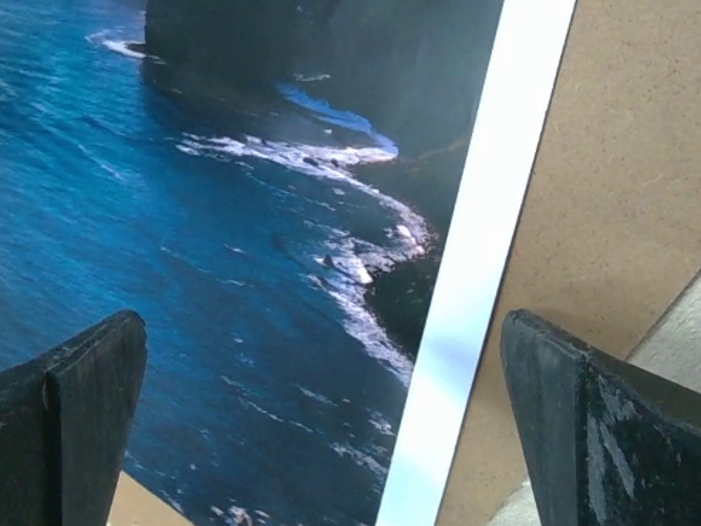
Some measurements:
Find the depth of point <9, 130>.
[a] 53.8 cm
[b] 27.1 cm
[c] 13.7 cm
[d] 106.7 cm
[b]
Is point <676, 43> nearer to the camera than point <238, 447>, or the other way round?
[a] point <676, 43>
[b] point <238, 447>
[a]
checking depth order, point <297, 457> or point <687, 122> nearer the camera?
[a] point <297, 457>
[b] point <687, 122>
[b]
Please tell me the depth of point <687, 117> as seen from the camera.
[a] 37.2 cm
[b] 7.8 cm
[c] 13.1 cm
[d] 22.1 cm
[c]
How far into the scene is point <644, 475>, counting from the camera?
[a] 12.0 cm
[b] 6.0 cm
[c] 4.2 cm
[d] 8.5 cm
[d]
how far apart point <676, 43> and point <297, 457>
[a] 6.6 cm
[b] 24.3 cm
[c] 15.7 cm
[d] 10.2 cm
[c]
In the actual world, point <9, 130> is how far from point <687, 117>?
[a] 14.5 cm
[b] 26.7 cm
[b]
